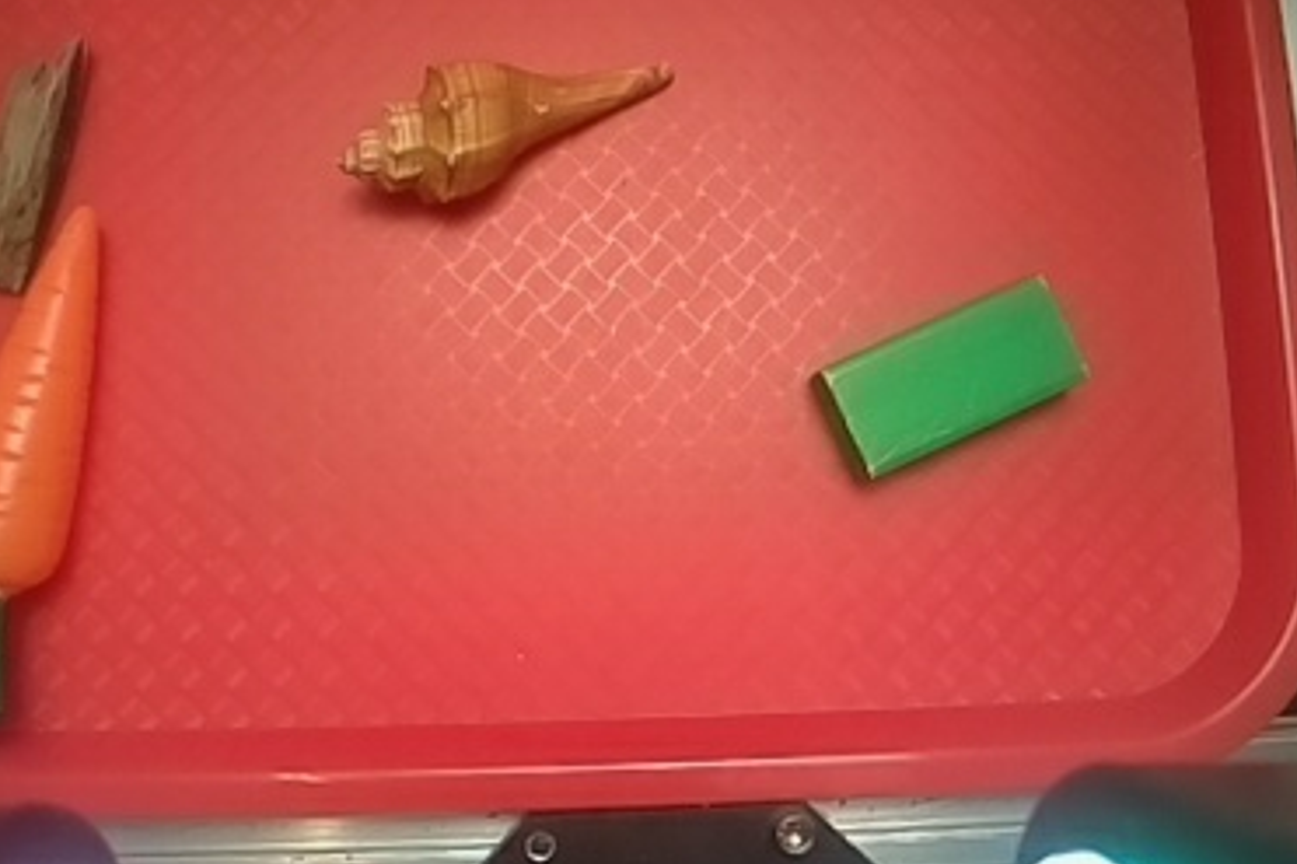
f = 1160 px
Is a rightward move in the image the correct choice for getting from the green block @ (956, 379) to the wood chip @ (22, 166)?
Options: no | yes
no
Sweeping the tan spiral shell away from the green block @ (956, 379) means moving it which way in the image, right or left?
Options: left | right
left
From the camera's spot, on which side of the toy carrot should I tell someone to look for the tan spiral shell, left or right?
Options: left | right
right
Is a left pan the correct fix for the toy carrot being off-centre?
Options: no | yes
yes
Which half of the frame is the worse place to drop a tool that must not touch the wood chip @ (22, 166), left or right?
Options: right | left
left
